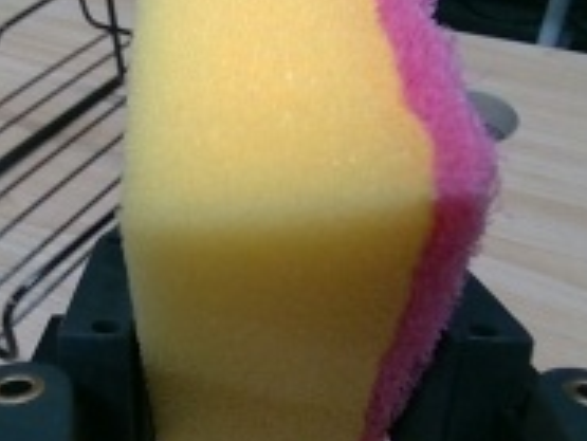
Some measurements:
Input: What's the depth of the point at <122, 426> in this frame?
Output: 2.8 inches
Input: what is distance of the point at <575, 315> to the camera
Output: 10.5 inches
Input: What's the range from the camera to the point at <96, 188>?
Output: 12.7 inches
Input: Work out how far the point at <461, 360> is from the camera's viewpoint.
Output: 3.0 inches
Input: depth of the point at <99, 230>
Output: 12.0 inches
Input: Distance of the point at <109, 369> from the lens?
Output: 2.8 inches
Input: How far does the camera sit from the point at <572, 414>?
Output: 2.7 inches
